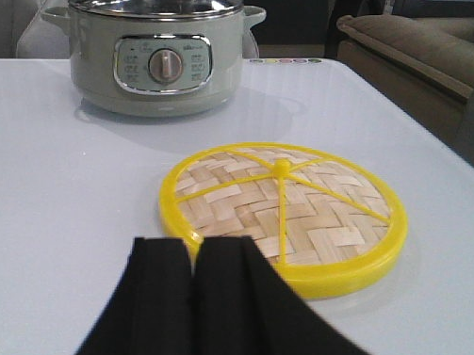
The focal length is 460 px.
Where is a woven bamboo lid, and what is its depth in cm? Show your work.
Location: (326, 222)
Edge pixels: (172, 169), (396, 255)
Size in pixels = √((396 − 172)² + (255 − 169)²) = 240 px
Actual size ≈ 21.2 cm
Depth = focal length × actual size ÷ size in pixels = 460 × 21.2 ÷ 240 = 40.6 cm
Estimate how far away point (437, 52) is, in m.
1.227
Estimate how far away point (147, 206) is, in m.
0.440
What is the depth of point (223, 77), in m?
0.608
